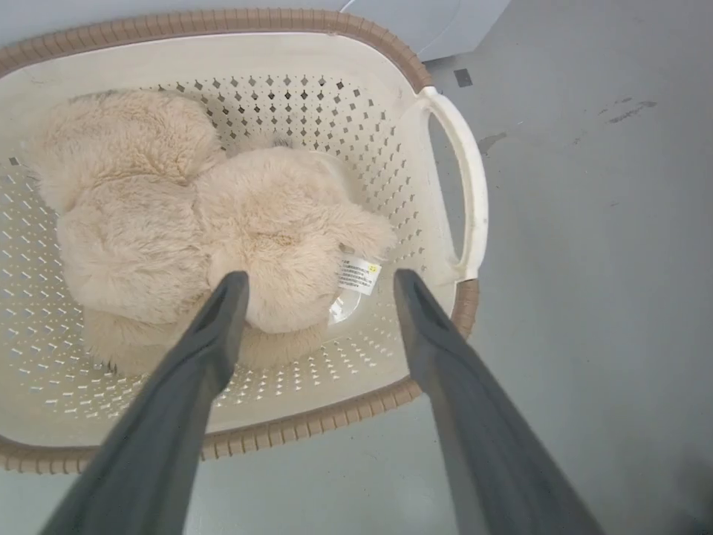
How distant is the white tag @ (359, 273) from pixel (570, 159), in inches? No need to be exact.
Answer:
12 inches
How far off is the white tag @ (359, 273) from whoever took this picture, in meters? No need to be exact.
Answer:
0.26 meters
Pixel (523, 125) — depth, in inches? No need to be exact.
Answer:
16 inches
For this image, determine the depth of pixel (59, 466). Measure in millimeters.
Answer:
157 millimeters
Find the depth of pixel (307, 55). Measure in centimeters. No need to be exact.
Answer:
23 centimeters
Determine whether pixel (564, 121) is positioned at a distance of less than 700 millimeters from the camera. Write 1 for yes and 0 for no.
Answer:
1
